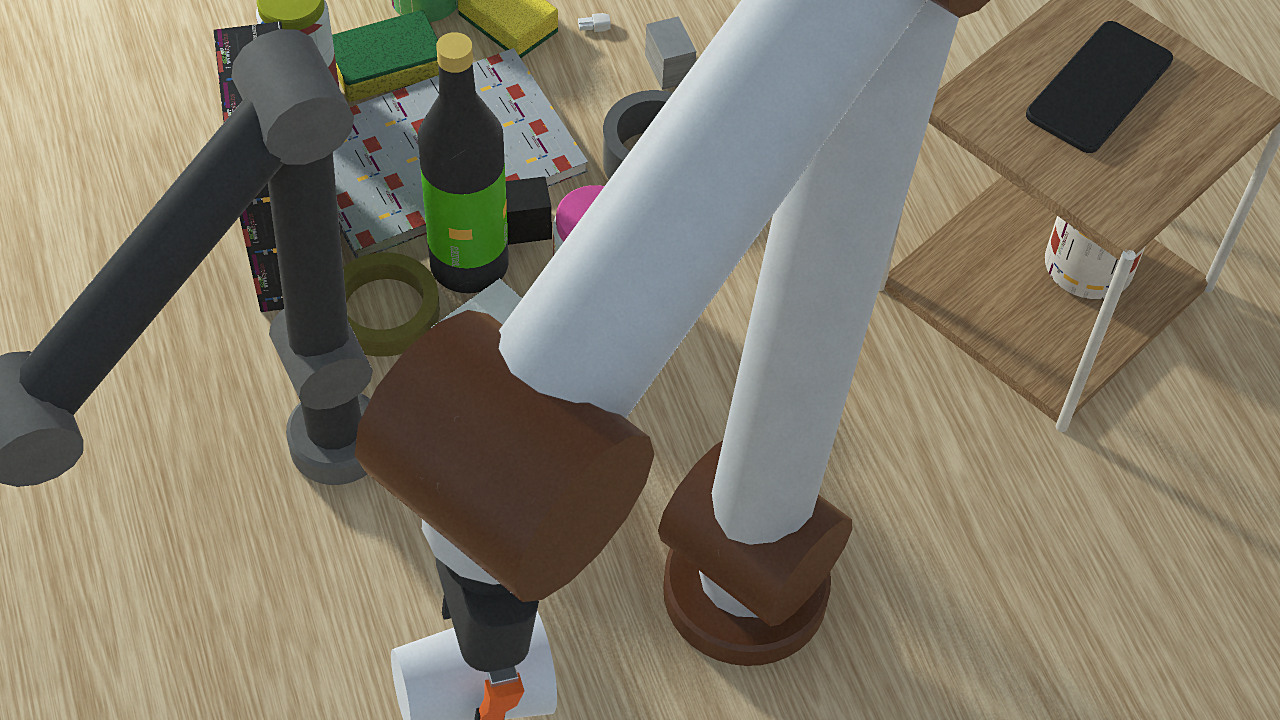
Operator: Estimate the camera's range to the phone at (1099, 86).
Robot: approximately 1.68 m
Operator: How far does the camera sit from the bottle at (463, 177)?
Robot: approximately 1.73 m
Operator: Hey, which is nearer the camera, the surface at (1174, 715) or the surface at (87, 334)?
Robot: the surface at (87, 334)
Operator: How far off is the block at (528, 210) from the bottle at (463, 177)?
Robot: approximately 0.15 m
